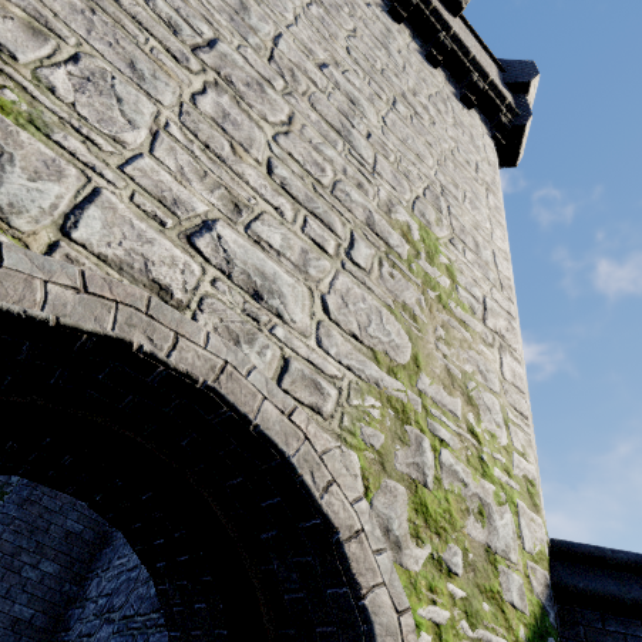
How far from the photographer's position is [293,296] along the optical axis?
2920 millimetres

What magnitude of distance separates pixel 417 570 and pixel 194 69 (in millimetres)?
3668

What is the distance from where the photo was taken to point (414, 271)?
4302mm

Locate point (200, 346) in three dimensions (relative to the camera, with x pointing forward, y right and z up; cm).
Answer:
(206, -56, -13)

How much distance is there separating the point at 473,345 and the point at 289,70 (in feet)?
10.3

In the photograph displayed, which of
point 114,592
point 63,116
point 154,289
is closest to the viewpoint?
point 154,289

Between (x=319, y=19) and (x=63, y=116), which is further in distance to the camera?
(x=319, y=19)

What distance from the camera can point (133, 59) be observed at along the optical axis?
3040 millimetres

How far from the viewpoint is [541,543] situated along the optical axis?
11.3ft

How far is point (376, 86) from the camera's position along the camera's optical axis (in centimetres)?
623

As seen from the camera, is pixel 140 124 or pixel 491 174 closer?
pixel 140 124

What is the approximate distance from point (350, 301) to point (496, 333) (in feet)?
7.37

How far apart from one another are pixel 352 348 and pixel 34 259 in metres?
1.91

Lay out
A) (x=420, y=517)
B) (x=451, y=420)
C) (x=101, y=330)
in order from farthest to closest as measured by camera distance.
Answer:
(x=451, y=420), (x=420, y=517), (x=101, y=330)

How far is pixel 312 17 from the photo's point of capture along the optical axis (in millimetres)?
5826

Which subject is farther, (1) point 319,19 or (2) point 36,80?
(1) point 319,19

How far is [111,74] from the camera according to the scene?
282cm

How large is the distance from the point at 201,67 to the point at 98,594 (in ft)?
23.5

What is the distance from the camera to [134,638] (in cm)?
457

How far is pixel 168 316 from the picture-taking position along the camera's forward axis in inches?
80.0

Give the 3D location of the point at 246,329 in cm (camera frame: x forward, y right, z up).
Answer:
(250, -41, -6)

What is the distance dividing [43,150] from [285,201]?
161 centimetres

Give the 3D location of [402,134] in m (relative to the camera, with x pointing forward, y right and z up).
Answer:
(5.97, 0.99, 2.26)
